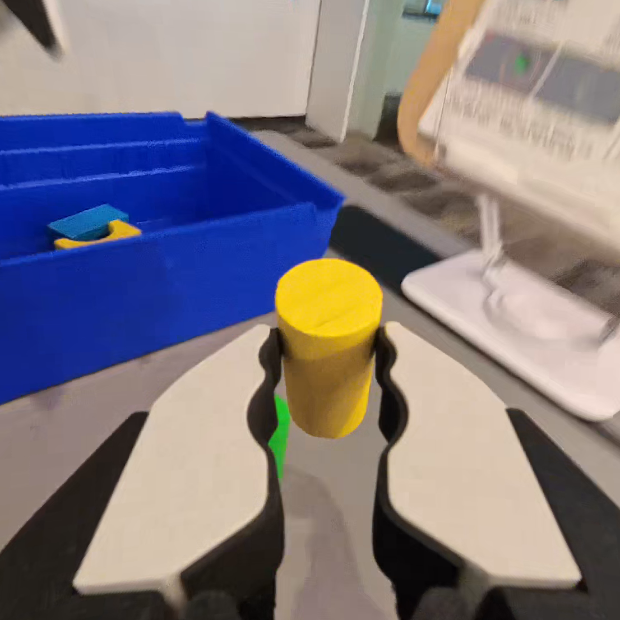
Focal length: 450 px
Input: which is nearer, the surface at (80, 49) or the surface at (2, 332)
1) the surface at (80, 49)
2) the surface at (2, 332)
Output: 2
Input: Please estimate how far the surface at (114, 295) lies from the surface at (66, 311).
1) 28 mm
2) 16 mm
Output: 1
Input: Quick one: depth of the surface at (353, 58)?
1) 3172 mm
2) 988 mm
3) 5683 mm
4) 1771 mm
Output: 1
